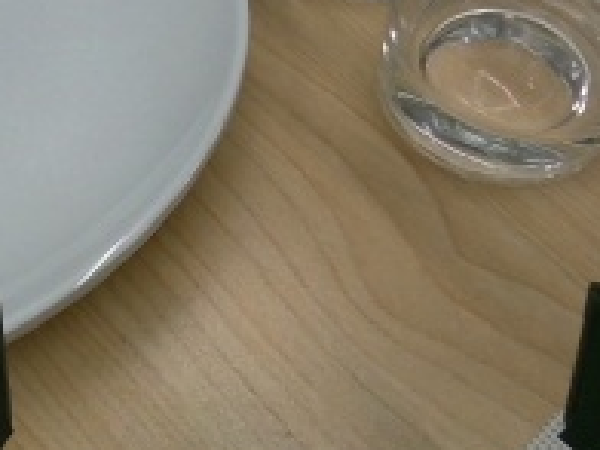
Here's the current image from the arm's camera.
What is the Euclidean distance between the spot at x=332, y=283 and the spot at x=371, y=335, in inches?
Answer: About 0.6 inches.
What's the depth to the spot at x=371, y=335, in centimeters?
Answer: About 14.7 centimeters.
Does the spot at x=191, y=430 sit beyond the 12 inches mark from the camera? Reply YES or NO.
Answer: NO.
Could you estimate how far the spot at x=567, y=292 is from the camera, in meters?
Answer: About 0.158 meters.
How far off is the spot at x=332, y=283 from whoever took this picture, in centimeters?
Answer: About 15.4 centimeters.
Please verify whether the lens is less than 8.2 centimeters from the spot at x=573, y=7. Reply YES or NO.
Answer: NO.
